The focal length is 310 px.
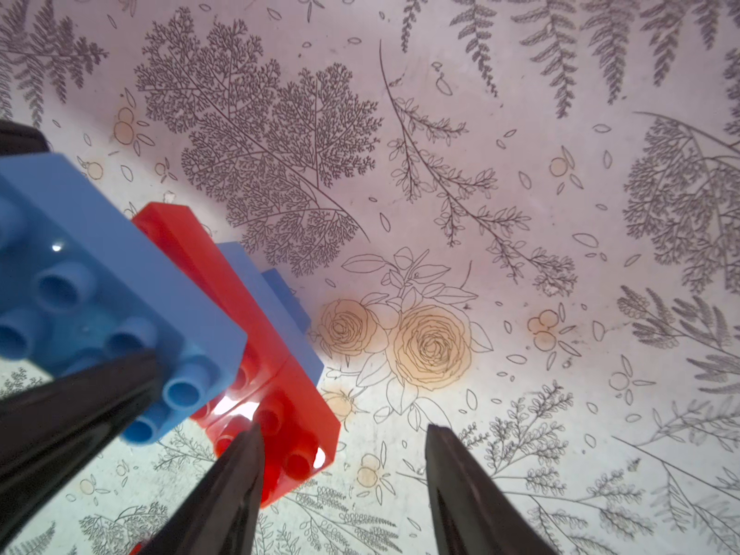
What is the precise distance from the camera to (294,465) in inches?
3.72

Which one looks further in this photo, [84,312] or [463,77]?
[463,77]

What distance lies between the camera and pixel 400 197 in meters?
0.142

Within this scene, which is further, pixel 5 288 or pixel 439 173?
pixel 439 173

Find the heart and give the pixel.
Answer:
(211, 268)

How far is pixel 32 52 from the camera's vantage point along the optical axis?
0.136m

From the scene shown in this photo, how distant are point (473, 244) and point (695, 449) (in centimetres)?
13.1

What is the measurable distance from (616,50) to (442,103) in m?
0.070

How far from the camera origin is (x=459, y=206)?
142mm

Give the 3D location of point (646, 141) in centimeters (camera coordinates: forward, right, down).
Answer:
(13.8, 11.2, -5.2)

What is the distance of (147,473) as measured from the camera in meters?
0.164

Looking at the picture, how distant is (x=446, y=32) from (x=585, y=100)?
63mm

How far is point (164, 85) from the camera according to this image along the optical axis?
13.7 centimetres

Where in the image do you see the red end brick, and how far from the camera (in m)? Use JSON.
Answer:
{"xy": [292, 431], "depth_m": 0.096}

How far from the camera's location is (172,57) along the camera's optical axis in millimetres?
135

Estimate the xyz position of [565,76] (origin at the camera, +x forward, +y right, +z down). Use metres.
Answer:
(0.135, 0.080, -0.077)

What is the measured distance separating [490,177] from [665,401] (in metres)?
0.121

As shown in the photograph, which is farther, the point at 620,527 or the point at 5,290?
the point at 620,527

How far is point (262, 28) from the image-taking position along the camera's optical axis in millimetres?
133
